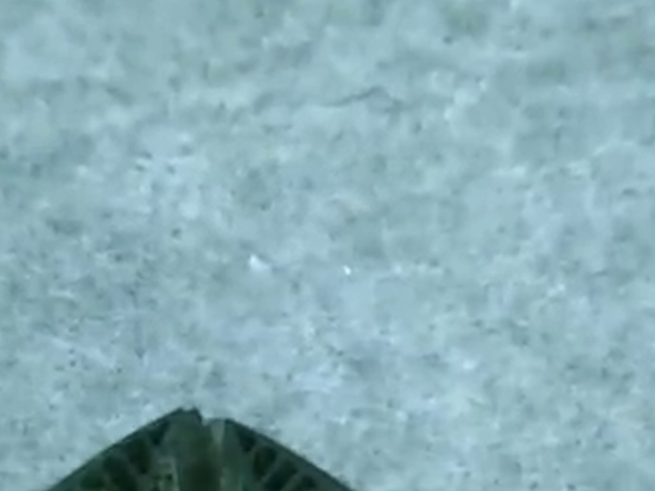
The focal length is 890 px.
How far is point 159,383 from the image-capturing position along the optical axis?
0.415 ft

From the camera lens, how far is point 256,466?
114 millimetres

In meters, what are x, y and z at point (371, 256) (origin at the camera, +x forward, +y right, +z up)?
(0.124, 0.006, -0.002)

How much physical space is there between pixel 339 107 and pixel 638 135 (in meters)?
0.04

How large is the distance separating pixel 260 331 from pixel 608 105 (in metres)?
0.06

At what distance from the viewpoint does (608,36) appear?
0.12 m

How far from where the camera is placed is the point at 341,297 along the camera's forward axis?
12.5cm

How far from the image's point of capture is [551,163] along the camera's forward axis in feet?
0.40

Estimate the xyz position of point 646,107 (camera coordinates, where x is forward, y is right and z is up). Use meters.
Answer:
(0.122, 0.042, 0.018)

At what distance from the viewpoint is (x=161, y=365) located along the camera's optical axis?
0.414ft

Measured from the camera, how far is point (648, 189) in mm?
124

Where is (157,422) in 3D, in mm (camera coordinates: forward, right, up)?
(123, -24, -25)

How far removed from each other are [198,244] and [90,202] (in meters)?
0.02

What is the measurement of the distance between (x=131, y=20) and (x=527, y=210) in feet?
0.19

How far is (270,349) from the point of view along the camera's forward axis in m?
0.13

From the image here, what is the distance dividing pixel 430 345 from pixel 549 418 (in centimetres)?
2.0

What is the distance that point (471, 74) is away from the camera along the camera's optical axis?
12.1 centimetres

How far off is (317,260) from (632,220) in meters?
0.04
